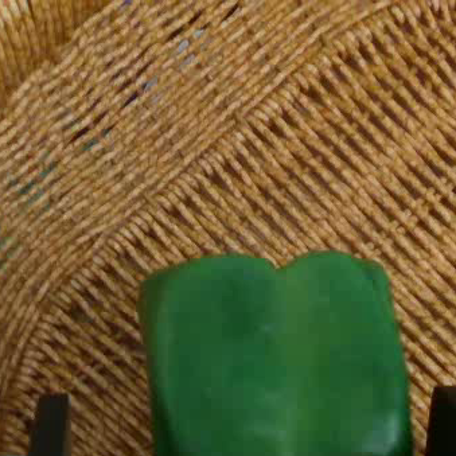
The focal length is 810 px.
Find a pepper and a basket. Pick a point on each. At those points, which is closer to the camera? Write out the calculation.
Pepper: pixel (283, 440), depth ≈ 17.0 cm
Basket: pixel (80, 147), depth ≈ 25.2 cm
Comparison: 17.0 < 25.2
Closer: pepper
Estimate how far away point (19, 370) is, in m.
0.25
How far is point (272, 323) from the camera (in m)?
0.18
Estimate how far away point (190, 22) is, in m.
0.25
